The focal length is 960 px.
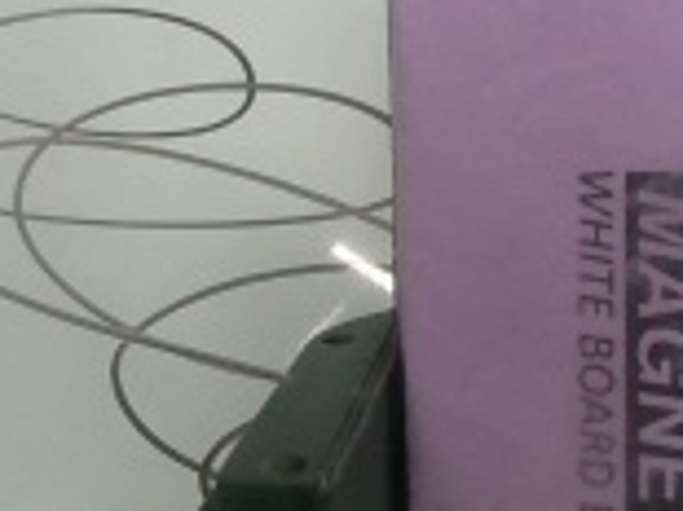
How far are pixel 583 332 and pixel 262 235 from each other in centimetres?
8.4

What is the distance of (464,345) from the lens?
0.292 ft

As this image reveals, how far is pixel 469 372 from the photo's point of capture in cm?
8.9

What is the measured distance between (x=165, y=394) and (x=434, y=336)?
8.1 centimetres

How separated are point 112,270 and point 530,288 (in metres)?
0.097

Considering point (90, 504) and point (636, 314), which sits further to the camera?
point (90, 504)

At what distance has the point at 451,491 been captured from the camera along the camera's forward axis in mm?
89

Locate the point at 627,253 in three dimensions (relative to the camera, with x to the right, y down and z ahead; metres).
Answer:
(0.027, 0.000, 0.087)

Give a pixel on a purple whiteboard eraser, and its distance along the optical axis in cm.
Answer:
[645,244], 8.6 cm

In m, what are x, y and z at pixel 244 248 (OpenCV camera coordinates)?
(-0.015, -0.001, 0.164)

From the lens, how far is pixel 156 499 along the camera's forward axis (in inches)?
6.22

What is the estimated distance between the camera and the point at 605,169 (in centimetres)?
8.7

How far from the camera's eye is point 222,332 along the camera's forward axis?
161 mm

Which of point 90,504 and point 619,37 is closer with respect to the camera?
point 619,37

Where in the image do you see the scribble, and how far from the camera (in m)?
[103,178], 0.174 m

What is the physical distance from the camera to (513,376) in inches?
3.48

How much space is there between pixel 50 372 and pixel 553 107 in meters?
0.107

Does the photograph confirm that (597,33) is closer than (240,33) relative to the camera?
Yes

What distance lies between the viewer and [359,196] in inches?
6.31
